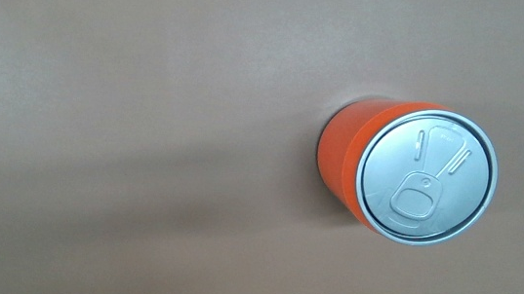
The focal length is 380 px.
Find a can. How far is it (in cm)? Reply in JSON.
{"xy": [412, 166], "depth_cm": 44.4}
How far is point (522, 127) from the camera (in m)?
0.62
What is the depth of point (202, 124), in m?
0.64
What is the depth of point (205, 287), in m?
0.70
